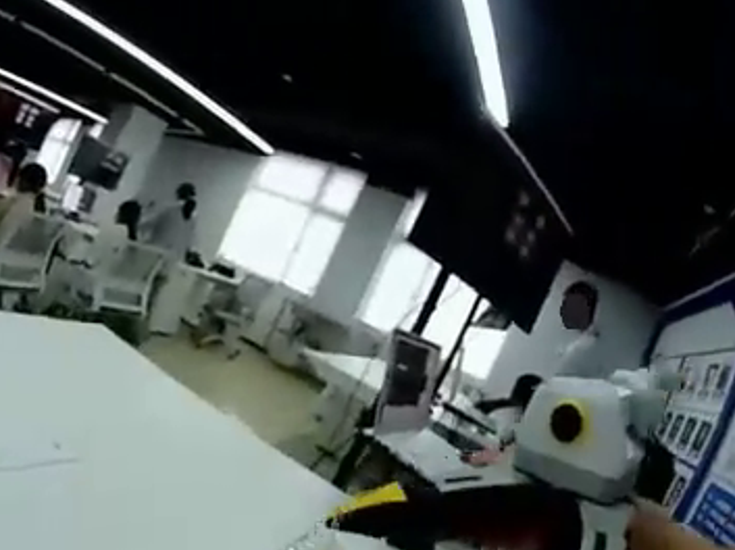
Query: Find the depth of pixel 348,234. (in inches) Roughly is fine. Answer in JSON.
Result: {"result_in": 215}
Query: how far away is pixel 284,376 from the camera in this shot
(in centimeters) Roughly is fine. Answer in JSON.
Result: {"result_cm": 477}
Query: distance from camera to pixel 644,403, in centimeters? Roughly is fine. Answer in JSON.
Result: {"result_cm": 21}
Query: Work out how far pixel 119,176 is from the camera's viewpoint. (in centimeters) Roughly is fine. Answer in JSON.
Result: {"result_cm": 339}
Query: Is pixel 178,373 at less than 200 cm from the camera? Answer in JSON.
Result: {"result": false}
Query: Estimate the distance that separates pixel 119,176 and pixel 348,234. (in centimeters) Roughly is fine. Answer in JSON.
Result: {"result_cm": 284}
